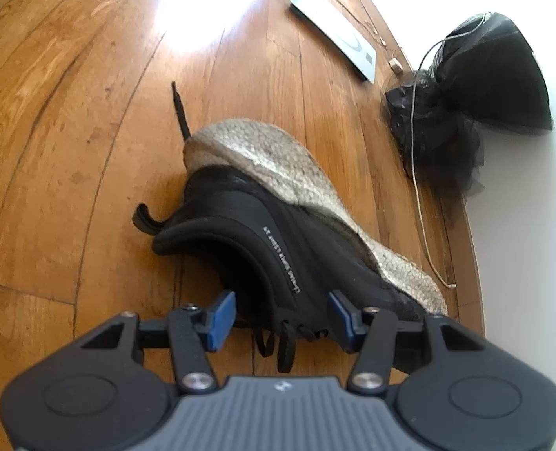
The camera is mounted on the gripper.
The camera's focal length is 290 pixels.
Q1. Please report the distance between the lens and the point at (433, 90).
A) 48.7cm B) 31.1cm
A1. A

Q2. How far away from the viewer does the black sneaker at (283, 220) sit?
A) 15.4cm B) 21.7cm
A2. A

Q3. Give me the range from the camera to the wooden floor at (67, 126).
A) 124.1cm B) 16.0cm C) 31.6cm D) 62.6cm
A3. B

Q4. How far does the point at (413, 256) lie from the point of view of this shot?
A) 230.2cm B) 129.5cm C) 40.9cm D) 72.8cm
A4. C

